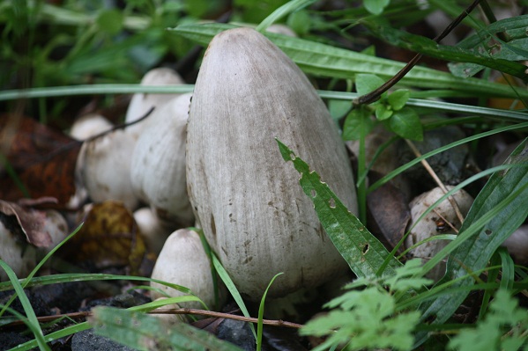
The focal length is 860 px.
How long is the large white mushroom at pixel <256, 165> please? Report lengths in metres.
0.072
Grasp planning: width of the brown dried leaf at pixel <107, 238>? Report lengths in metres.
0.024
Quick one: is the large white mushroom at pixel <256, 165> under 0.081 metres wide? (Y/N)
Y
Between the brown dried leaf at pixel <107, 238> and the broad green leaf at pixel <342, 223>, which is nearer the lens?
broad green leaf
Which is nearer to us in this shot, the small white mushroom at pixel <165, 162> or the large white mushroom at pixel <256, 165>?
large white mushroom
